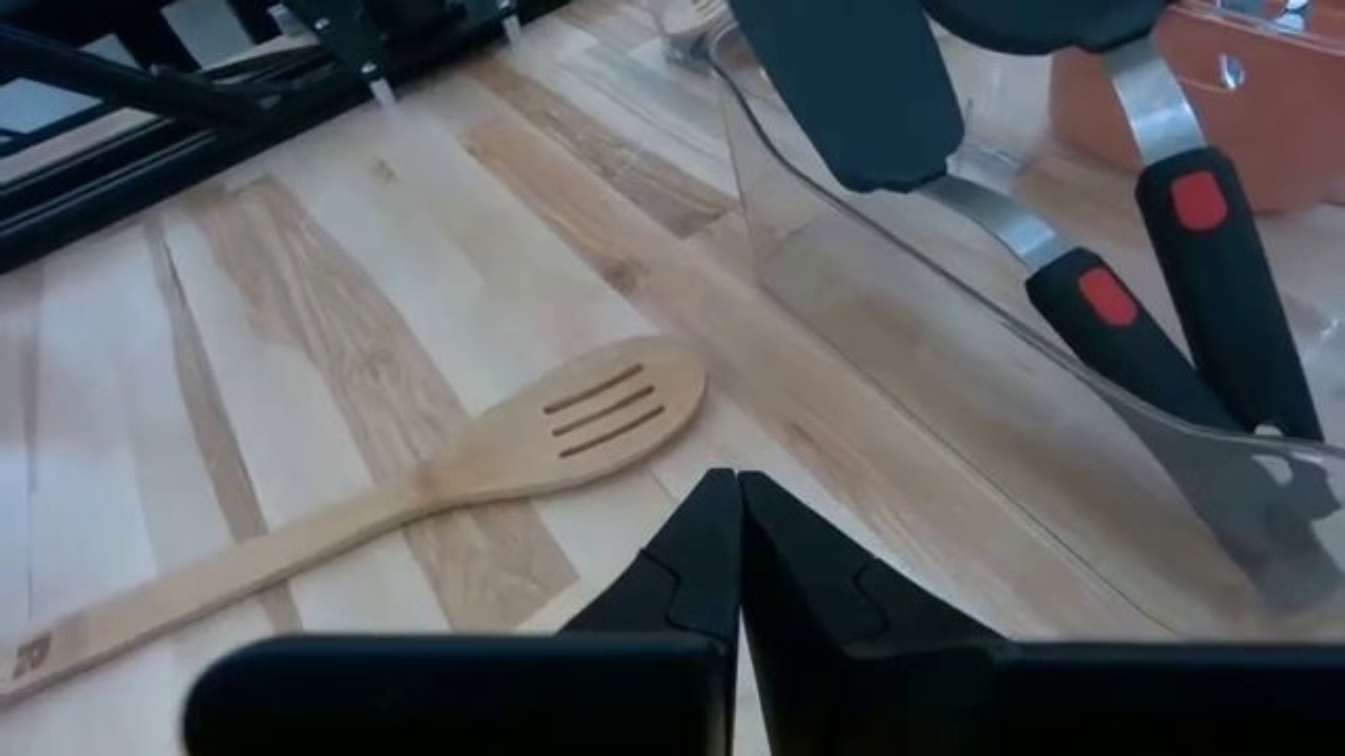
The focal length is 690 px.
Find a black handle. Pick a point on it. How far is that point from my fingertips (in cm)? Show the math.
Where the fingertips would meet: pixel (740, 497), depth: about 10.9 cm
Black handle: pixel (1188, 192), depth: about 22.0 cm
Ahead = object depth - fingertip depth = 22.0 - 10.9 = 11.1 cm
Right of the fingertips: about 15.6 cm
Down from the fingertips: about -8.0 cm
Total distance = sqrt(ahead^2 + right^2 + down^2) = sqrt(11.1^2 + 15.6^2 + (-8.0)^2) = 20.8 cm
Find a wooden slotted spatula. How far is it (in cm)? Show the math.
Position in the image: (599, 412)
Edges: (100, 663), (699, 363)
Size in the image = sqrt((699 - 100)^2 + (663 - 363)^2) = 670 px
Actual size: about 25.1 cm
Distance = focal length * actual size / size in the image = 690 * 25.1 / 670 = 25.8 cm
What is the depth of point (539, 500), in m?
0.263
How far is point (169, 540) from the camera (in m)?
0.279
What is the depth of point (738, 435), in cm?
26.7
